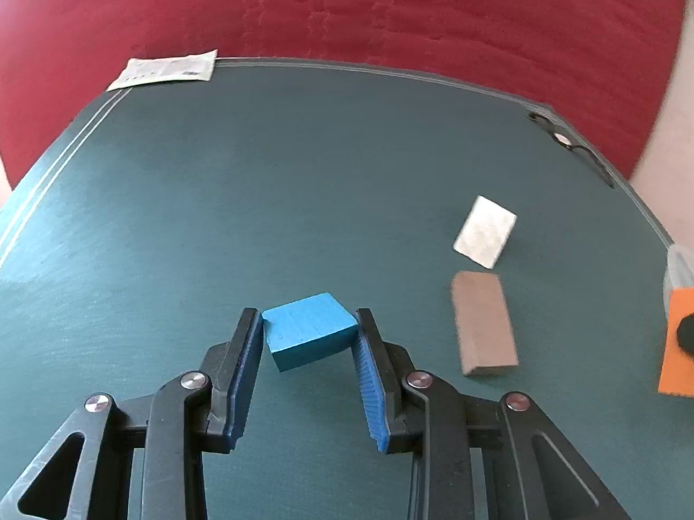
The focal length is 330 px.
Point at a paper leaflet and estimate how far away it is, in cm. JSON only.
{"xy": [166, 69], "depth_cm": 38.3}
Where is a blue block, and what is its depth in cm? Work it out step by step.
Location: (309, 330)
Endpoints: (266, 343), (352, 316)
Size in the image = sqrt((352 - 266)^2 + (343 - 316)^2) = 90 px
Actual size: about 3.1 cm
Depth = focal length * actual size / size in the image = 330 * 3.1 / 90 = 11.4 cm
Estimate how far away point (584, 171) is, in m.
0.321
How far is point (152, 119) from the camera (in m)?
0.294
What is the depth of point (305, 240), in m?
0.197
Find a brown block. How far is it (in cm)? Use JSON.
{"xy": [484, 322], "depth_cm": 14.8}
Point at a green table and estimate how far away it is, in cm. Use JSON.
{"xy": [255, 187], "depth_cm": 22.9}
